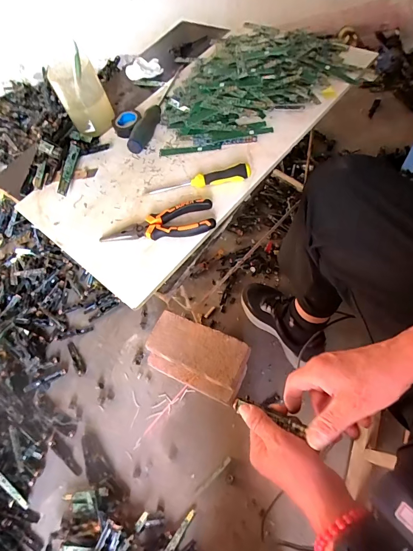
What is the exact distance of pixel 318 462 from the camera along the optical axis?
1.038 feet

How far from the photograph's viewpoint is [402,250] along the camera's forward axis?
37.4cm

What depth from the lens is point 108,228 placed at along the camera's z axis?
47.4cm

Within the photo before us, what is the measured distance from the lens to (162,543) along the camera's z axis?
2.073ft

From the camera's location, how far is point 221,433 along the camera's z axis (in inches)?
28.37

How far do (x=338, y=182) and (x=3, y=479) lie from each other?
2.816 feet

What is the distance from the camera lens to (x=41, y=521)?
0.686 metres

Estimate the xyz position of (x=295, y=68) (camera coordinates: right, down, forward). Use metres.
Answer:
(0.143, -0.331, 0.532)

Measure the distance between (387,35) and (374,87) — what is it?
203mm

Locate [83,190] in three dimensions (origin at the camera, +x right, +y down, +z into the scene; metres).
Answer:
(-0.192, -0.132, 0.517)

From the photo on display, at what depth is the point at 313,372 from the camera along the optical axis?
0.342 meters

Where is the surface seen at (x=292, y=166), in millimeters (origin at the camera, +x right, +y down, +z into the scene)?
(248, -314, 958)

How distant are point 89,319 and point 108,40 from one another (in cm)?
98.8

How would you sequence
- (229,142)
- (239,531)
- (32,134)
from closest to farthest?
(229,142)
(239,531)
(32,134)

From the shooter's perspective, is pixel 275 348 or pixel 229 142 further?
pixel 275 348

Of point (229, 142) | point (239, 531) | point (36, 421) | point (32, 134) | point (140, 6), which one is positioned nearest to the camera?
point (229, 142)

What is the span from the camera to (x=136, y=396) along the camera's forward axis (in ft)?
2.580

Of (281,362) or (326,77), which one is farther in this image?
(281,362)

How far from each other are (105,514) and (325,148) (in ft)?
3.516

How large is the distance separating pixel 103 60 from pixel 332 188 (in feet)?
3.875

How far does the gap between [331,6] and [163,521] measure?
1388 mm

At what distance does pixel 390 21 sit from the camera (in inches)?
37.67

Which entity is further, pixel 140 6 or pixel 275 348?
pixel 140 6
